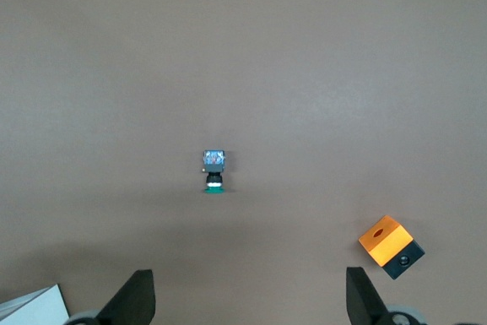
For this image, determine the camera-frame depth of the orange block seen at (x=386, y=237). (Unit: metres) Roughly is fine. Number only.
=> 0.55
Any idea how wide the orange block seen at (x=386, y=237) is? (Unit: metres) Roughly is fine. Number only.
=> 0.07
